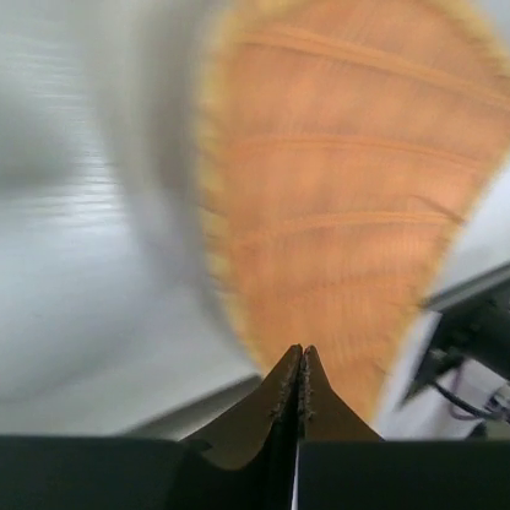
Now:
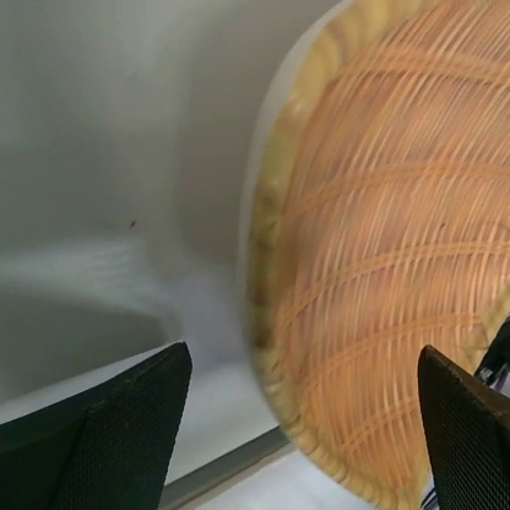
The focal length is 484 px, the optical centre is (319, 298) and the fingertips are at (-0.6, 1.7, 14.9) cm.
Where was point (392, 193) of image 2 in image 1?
[321, 159]
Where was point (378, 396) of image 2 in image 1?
[330, 342]
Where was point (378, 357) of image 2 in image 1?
[327, 308]
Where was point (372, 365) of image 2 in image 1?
[322, 314]
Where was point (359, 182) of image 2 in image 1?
[289, 143]
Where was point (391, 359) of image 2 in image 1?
[340, 312]
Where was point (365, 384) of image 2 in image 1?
[317, 329]
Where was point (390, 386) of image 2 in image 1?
[340, 336]
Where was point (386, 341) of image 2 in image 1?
[333, 296]
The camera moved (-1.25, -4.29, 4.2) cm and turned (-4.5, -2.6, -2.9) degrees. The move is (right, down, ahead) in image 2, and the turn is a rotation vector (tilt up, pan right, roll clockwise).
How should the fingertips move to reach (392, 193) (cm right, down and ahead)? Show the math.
Same point in image 1: (321, 159)
Lens distortion: small
Corrected for the turn = (321, 159) rotated by (4.5, 2.6, 2.9) degrees = (352, 117)
Parallax in y = 117 − 193 = -76 px
Pixels from centre = 117 − 298 = -181 px
Depth = (focal length × move down − pixels from centre × move ahead) / parallax = (484 × (-4.29) − (-181) × 4.2) / (-76) = (-2076.36 − (-760.2)) / (-76) = -1316.16 / (-76) = 17.3 cm
Right of the camera = (x − centre x) × depth / focal length = (392 − 319) × 17.3 / 484 = 2.6 cm
Down from the camera = (y − centre y) × depth / focal length = (193 − 298) × 17.3 / 484 = -3.8 cm
From the fingertips = (right, down, depth) − fingertips = (2.6, -3.8, 17.3) − (-0.6, 1.7, 14.9) = (3.2, -5.5, 2.4) cm
If I closed now, would that point be between the fingertips? no
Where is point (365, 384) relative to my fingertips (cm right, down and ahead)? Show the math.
Same point in image 1: (317, 329)
Lens distortion: small
Corrected for the turn = (317, 329) rotated by (4.5, 2.6, 2.9) degrees = (338, 291)
Parallax in y = 291 − 384 = -93 px
Pixels from centre = 291 − 298 = -7 px
Depth = (focal length × move down − pixels from centre × move ahead) / parallax = (484 × (-4.29) − (-7) × 4.2) / (-93) = (-2076.36 − (-29.4)) / (-93) = -2046.96 / (-93) = 22.0 cm
Right of the camera = (x − centre x) × depth / focal length = (365 − 319) × 22.0 / 484 = 2.1 cm
Down from the camera = (y − centre y) × depth / focal length = (384 − 298) × 22.0 / 484 = 3.9 cm
From the fingertips = (right, down, depth) − fingertips = (2.1, 3.9, 22.0) − (-0.6, 1.7, 14.9) = (2.7, 2.2, 7.1) cm
If I closed now, would that point be between the fingertips? no
